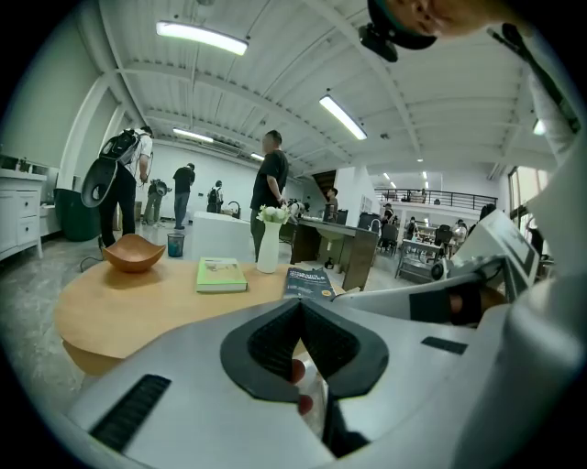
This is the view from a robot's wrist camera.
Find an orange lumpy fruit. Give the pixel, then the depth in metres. not found
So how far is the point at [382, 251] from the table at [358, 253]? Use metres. 2.89
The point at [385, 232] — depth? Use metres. 3.18
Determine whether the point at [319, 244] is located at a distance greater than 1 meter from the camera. yes
